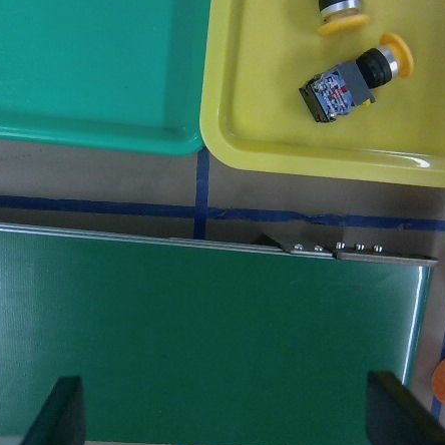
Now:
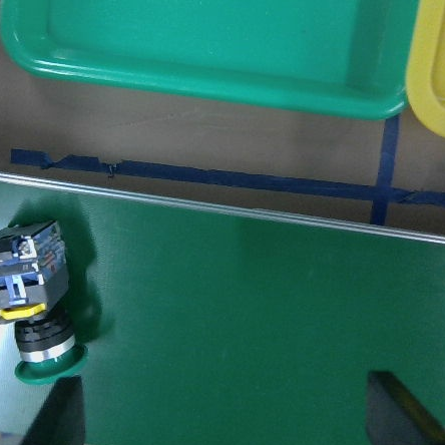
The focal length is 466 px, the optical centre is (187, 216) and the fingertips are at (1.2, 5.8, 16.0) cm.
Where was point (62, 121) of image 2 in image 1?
out of view
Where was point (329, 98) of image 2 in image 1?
[144, 141]
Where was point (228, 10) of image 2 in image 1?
[64, 72]
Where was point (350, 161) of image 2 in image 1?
[173, 188]
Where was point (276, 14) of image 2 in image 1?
[103, 74]
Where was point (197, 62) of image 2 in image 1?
[42, 113]
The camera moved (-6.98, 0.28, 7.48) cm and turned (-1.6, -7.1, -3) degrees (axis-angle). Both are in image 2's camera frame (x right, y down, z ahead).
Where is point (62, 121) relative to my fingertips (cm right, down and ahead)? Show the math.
In image 1: out of view, so can't triangulate
Estimated depth ≈ 30.8 cm
Right of the camera = (x - centre x) * depth / focal length = (62 - 187) * 30.8 / 466 = -8.3 cm
Down from the camera = (y - centre y) * depth / focal length = (121 - 216) * 30.8 / 466 = -6.3 cm
Offset = (right, down, depth) - fingertips = (-8.3, -6.3, 30.8) - (1.2, 5.8, 16.0) = (-9.5, -12.1, 14.8) cm
Would the fingertips close on that exact spot? no
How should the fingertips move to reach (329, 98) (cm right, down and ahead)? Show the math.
In image 1: (144, 141)
Lens distortion: small
Corrected for the turn = (144, 141) rotated by (1.6, 7.1, 3) degrees = (206, 127)
Disparity in x = 206 - 329 = -123 px
Pixels from centre = 206 - 187 = 19 px
Depth = (focal length * move right - pixels from centre * move ahead) / disparity = (466 * (-6.98) - 19 * 7.48) / (-123) = (-3252.68 - 142.12) / (-123) = -3394.8 / (-123) = 27.6 cm
Right of the camera = (x - centre x) * depth / focal length = (329 - 187) * 27.6 / 466 = 8.4 cm
Down from the camera = (y - centre y) * depth / focal length = (98 - 216) * 27.6 / 466 = -7.0 cm
Offset = (right, down, depth) - fingertips = (8.4, -7.0, 27.6) - (1.2, 5.8, 16.0) = (7.2, -12.8, 11.6) cm
Would the fingertips close on that exact spot? no
